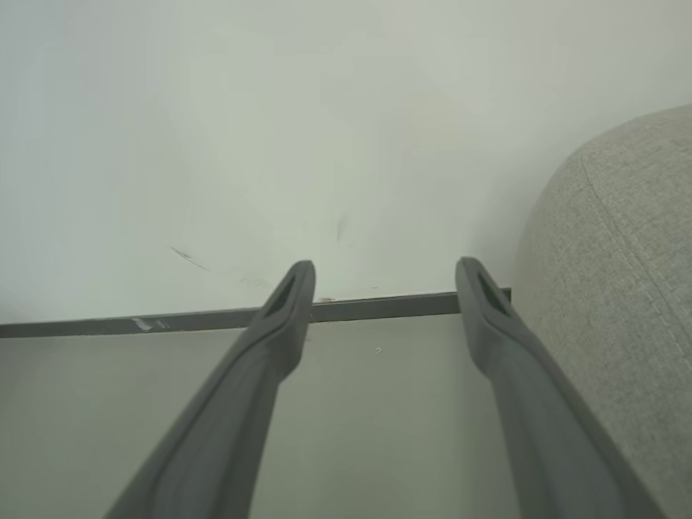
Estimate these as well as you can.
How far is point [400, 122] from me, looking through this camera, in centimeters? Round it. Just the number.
35

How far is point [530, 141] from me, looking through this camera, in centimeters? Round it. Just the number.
34

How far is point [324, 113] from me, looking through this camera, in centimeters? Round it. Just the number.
36

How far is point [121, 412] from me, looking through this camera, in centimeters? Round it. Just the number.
61

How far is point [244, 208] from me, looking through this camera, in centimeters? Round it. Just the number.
47

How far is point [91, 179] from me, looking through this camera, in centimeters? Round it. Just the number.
48

